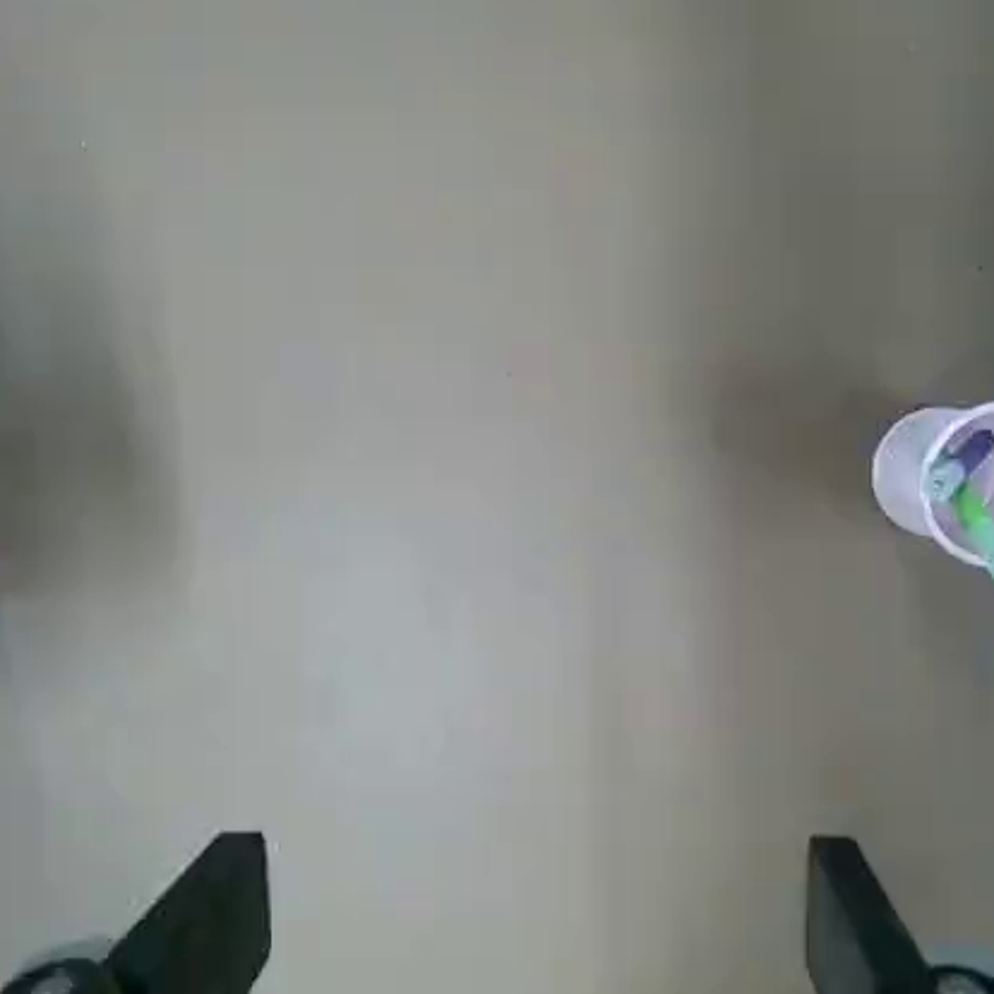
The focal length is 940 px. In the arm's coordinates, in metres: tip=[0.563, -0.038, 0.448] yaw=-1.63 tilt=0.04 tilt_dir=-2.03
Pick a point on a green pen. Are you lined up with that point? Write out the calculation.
Green pen: at (975, 510)
Spot straight below the gripper: (568, 530)
Offset right in the picture ≈ 0.233 m
Offset up in the picture ≈ 0.018 m
Picture right, in the arm's axes = (cos(yaw), sin(yaw)) = (cos(-1.63), sin(-1.63)) = (-0.059, -0.998)
Picture up, in the arm's axes = (-sin(yaw), cos(yaw)) = (0.998, -0.059)
Move = offset right · picture right + offset up · picture up = 0.233 · (-0.059, -0.998) + 0.018 · (0.998, -0.059) = (0.004, -0.234) m
New position = tip + move = (0.563, -0.038) + (0.004, -0.234) = (0.567, -0.272) m
Length of the move = √(0.004² + (-0.234)²) = 0.234 m
Lined up (within 0.02 m)? 0.234 ≥ 0.02, so no
